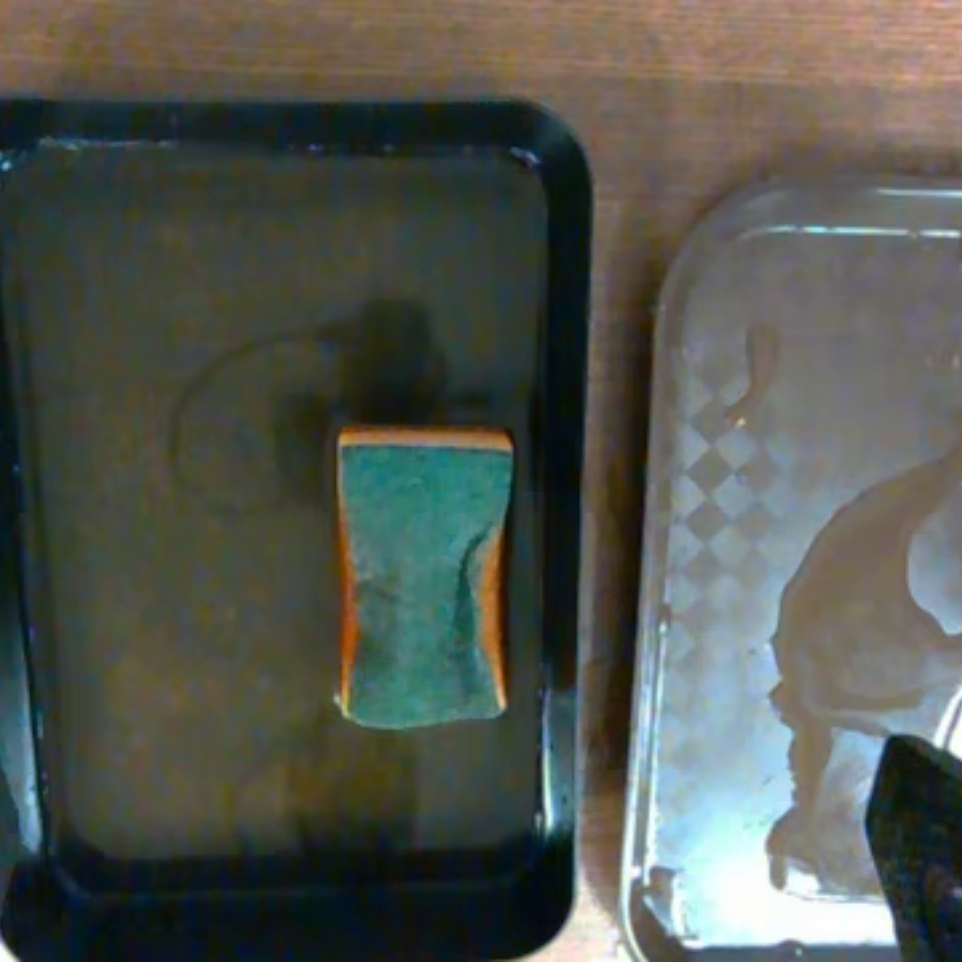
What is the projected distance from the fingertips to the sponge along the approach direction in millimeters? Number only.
166

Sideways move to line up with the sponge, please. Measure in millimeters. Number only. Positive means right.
-8

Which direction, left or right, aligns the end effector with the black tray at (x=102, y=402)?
left

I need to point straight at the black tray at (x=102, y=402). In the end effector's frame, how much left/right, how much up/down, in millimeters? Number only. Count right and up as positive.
[-115, -31]

